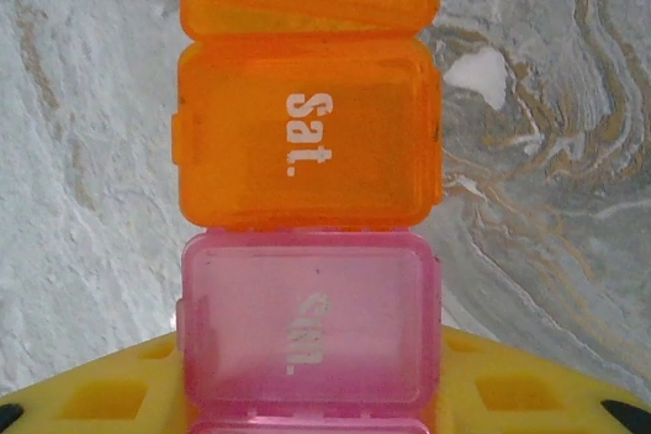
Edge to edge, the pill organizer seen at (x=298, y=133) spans 0.028 metres.
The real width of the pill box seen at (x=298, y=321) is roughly 0.026 metres.
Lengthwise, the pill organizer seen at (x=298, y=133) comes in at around 0.040 metres.
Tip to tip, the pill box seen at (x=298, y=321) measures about 0.039 metres.
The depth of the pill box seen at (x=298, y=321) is 0.071 metres.
